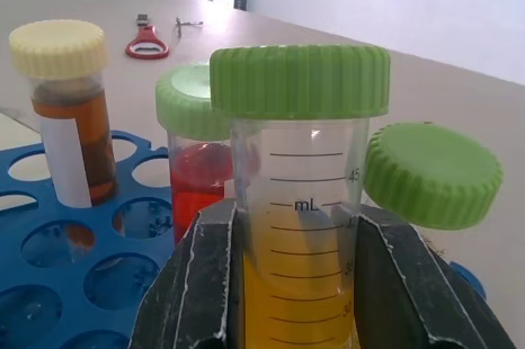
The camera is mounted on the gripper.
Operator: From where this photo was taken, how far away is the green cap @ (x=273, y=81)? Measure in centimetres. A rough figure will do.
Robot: Along the camera's viewing axis, the green cap @ (x=273, y=81) is 7 centimetres out.
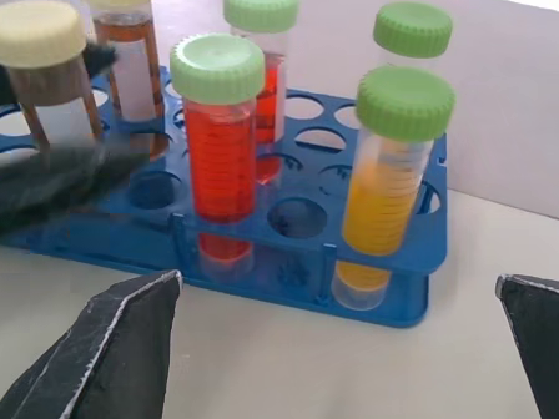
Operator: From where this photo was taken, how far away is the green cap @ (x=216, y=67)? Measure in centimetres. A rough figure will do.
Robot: Along the camera's viewing axis, the green cap @ (x=216, y=67) is 18 centimetres out.
